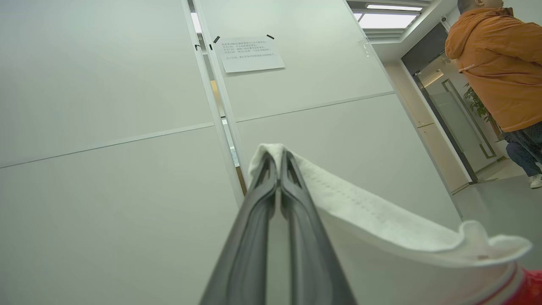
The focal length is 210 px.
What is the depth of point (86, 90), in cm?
74.7
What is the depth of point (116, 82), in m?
0.792
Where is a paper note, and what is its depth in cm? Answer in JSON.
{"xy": [252, 54], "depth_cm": 105.1}
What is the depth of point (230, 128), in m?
0.867
